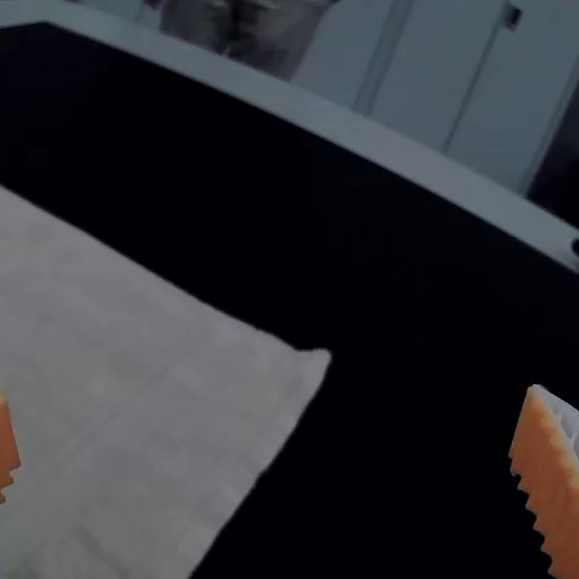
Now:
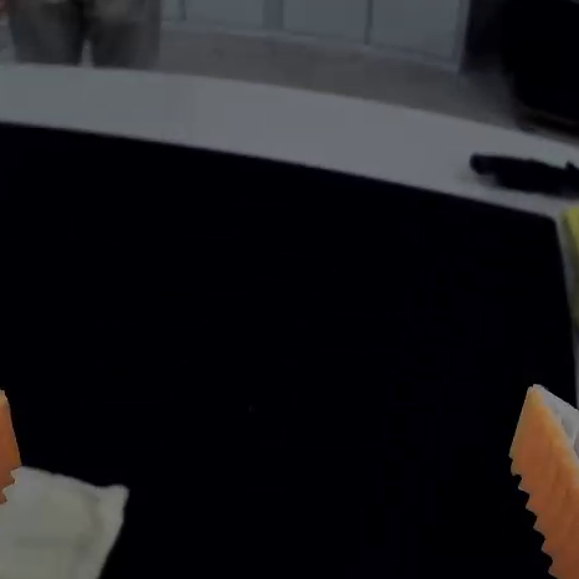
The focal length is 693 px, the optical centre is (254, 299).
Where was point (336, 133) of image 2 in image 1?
[465, 190]
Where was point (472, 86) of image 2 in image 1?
hidden
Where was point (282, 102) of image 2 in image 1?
[421, 153]
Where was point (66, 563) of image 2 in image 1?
[269, 398]
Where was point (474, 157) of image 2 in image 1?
[577, 242]
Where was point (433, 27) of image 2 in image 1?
[505, 164]
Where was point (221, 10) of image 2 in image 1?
[316, 85]
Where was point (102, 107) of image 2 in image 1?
[269, 98]
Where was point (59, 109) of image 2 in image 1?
[229, 85]
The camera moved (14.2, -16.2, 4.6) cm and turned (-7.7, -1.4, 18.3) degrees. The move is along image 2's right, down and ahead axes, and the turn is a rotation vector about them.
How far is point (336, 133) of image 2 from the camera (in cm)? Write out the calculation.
In image 1: (465, 190)
Lens distortion: too large to triangulate
Depth by eye ≈ 88.0 cm
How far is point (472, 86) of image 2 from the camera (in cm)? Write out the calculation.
In image 1: hidden, so can't triangulate
Depth by eye ≈ 318.3 cm
